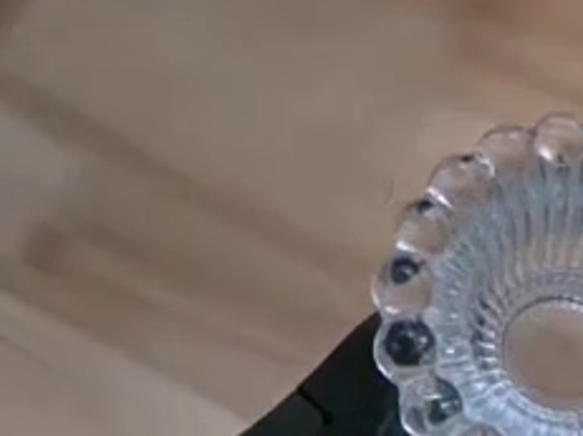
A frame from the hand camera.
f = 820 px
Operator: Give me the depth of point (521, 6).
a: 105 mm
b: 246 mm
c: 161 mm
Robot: b
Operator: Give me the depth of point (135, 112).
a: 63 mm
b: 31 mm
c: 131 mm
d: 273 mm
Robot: d
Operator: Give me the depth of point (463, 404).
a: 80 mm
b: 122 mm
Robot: a
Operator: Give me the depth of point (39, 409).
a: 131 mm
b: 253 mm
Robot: b
